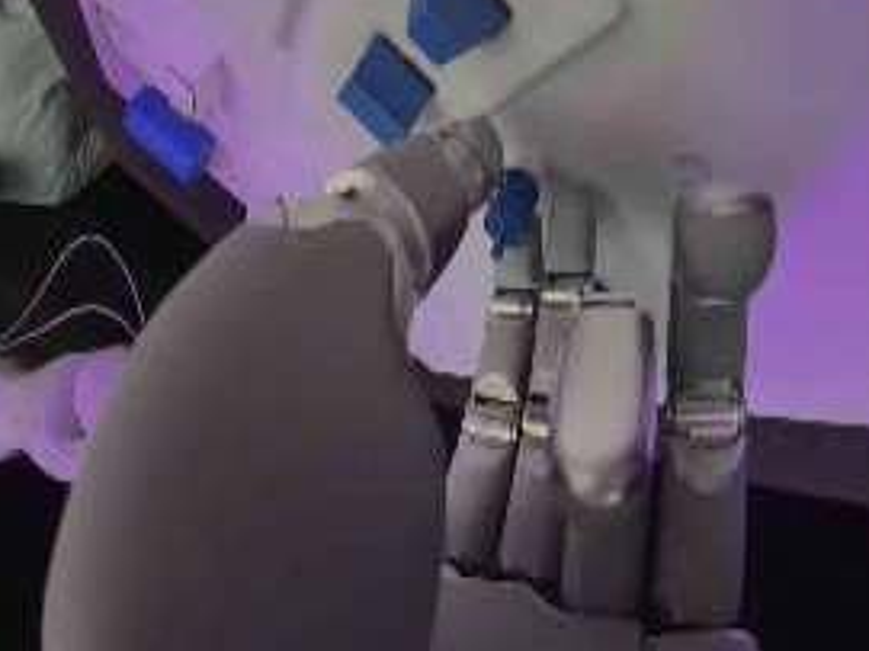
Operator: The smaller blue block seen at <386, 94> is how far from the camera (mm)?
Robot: 112 mm.
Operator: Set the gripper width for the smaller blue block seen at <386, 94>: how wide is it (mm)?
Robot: 19 mm.
